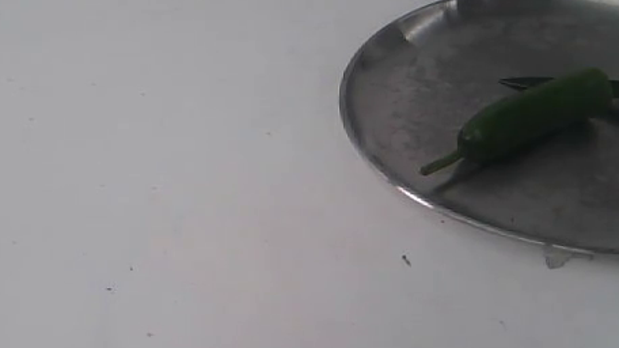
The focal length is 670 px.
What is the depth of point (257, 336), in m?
0.28
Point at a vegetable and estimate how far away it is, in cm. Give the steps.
Location: (568, 99)
Edge pixels: (503, 100), (522, 145)
Span in the image = √((522 − 503)² + (145 − 100)²) = 49 px
Real span ≈ 2.5 cm
Distance from the camera = focal length × real span ÷ span in the image = 670 × 2.5 ÷ 49 = 34.2 cm
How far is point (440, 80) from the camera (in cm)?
41.4
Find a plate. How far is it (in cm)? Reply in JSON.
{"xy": [607, 185], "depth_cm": 33.2}
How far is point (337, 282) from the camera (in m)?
0.30
